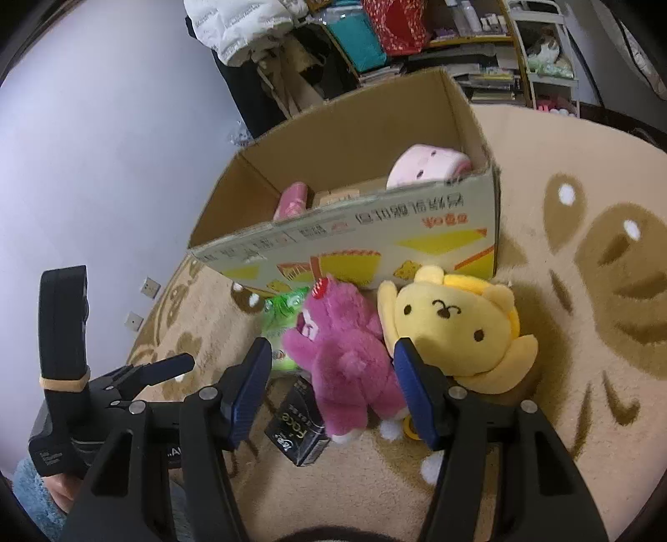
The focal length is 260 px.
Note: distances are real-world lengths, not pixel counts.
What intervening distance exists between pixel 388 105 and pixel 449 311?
18.5 centimetres

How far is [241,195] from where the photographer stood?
275mm

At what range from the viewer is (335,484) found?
154 mm

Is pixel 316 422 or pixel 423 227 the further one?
pixel 316 422

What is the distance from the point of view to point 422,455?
0.454ft

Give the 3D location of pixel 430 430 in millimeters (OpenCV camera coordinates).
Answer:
(28, 44, 61)

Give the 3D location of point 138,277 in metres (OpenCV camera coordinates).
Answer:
(-0.980, 0.005, 1.031)

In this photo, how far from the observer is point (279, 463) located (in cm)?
18.3

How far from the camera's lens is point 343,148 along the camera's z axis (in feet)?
0.820

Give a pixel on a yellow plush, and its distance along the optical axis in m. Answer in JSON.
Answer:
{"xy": [455, 325], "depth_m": 0.132}

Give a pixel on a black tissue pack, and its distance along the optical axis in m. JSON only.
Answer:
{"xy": [298, 430], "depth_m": 0.172}

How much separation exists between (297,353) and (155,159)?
1.277 meters

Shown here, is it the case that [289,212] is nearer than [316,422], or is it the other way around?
[316,422]

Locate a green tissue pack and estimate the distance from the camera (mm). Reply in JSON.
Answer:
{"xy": [284, 317], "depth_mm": 221}

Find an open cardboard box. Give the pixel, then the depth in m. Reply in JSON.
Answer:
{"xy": [375, 234], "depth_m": 0.145}

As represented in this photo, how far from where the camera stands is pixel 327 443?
0.173 metres

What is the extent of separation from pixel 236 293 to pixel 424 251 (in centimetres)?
24.5

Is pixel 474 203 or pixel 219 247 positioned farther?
pixel 219 247

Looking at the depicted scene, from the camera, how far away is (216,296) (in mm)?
350

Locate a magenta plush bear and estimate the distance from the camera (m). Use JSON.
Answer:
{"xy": [346, 355], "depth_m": 0.149}

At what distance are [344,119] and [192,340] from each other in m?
0.351

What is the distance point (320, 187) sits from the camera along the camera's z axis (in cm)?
31.2

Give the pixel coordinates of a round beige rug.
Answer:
(563,292)
